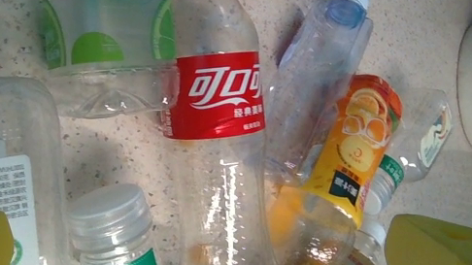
### How far should you strafe to line up with the red-label bottle at column 218, row 94?
1.0 centimetres to the right

### How far ahead along the tool axis is the red-label bottle at column 218, row 94 from the TCP?
Approx. 11.4 centimetres

